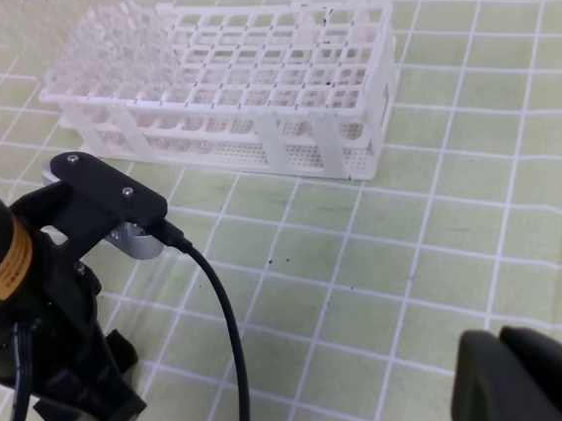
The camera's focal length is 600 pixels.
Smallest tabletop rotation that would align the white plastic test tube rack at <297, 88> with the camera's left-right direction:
17°
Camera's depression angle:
53°
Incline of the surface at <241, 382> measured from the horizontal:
0°
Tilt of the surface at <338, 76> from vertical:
88°
